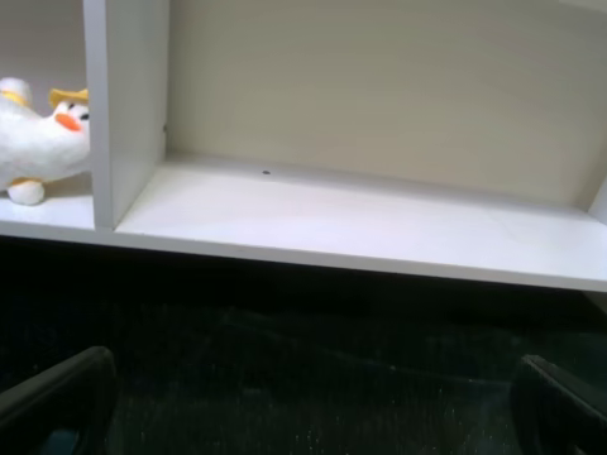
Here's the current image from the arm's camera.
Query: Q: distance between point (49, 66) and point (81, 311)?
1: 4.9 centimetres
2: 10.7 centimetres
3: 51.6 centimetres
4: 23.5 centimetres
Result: 4
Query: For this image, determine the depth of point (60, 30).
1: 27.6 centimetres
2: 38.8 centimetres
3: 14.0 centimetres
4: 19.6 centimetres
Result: 2
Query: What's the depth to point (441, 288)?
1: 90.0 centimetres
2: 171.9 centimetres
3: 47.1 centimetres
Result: 3
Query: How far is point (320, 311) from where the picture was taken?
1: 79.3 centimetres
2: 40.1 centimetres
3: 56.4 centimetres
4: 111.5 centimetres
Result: 2
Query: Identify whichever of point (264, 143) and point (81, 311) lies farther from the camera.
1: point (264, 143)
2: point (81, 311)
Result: 1
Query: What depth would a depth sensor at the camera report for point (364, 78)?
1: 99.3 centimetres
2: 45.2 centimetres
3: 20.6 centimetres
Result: 2
